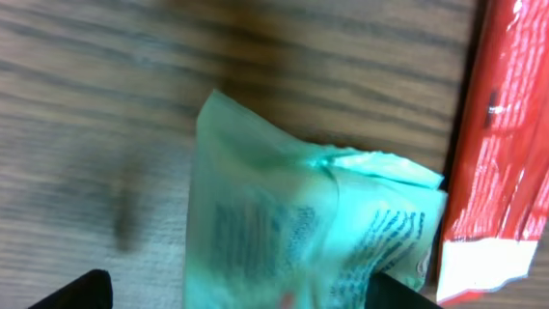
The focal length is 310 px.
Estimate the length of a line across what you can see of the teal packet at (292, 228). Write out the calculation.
Actual span ≈ 7.6 cm
Endpoints: (188, 218), (430, 243)
Span in the image = √((430 - 188)² + (243 - 218)²) = 243 px
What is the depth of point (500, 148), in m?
0.087
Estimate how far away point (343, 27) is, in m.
0.081
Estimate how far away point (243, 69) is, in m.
0.084
